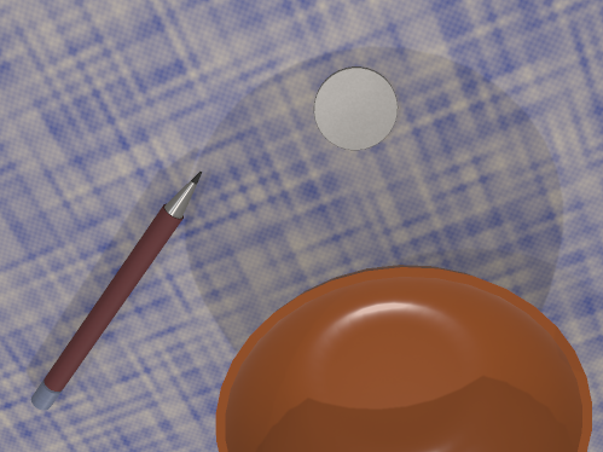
**Question:** Along the viewing direction, how far away is the coin at pixel (x=355, y=108)?
**Answer:** 220 mm

**Question:** The pen at pixel (x=114, y=296) — depth?
**Answer:** 241 mm

**Question:** Along the viewing direction, how far away is the surface at (x=487, y=343)?
**Answer:** 245 mm

**Question:** Estimate how far from the lens the surface at (x=469, y=38) is.
**Answer:** 213 mm

**Question:** Depth estimate for the bowl at pixel (x=401, y=411), please.
**Answer:** 259 mm

**Question:** Give me the range from the camera to the surface at (x=33, y=56).
**Answer:** 219 mm

**Question:** Give me the depth of the surface at (x=241, y=258).
**Answer:** 243 mm

